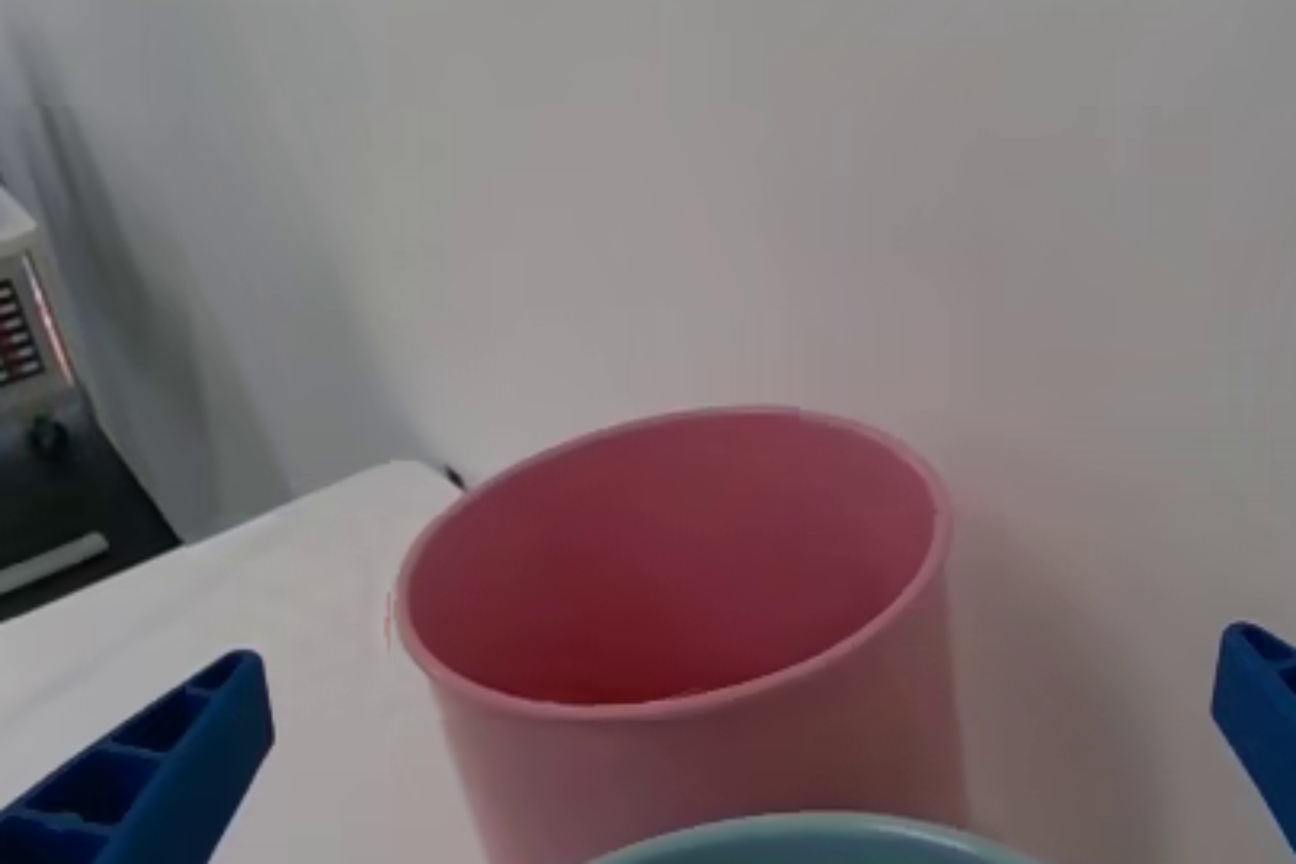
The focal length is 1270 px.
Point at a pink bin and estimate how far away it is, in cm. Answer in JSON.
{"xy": [587, 648], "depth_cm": 45.4}
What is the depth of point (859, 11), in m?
0.415
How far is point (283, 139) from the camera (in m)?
0.992
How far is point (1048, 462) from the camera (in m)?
0.418
